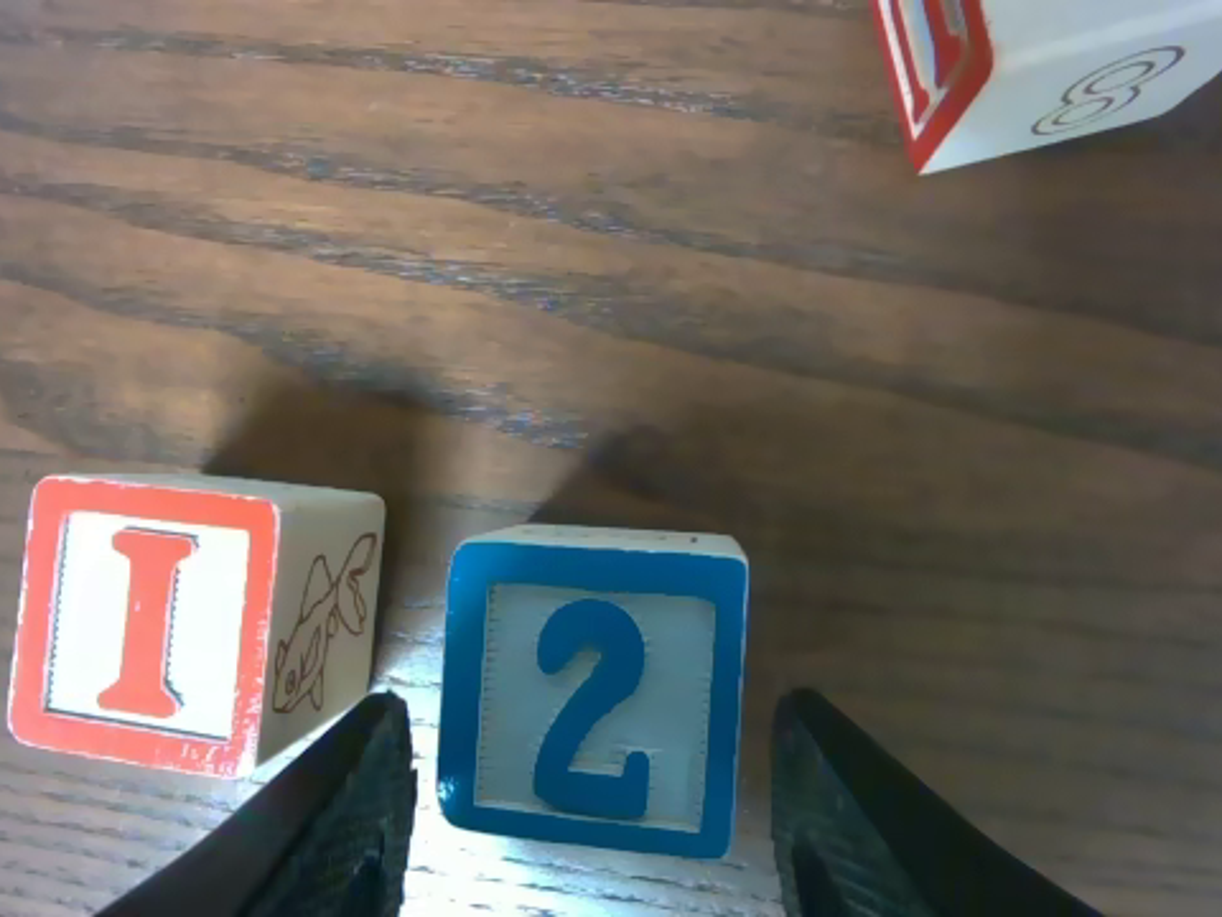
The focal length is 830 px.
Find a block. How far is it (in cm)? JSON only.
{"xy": [199, 576], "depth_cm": 8.7}
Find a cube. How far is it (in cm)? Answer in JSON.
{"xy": [1027, 75], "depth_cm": 8.1}
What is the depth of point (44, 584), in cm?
9.0
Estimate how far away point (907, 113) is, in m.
0.10
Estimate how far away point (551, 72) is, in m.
0.12
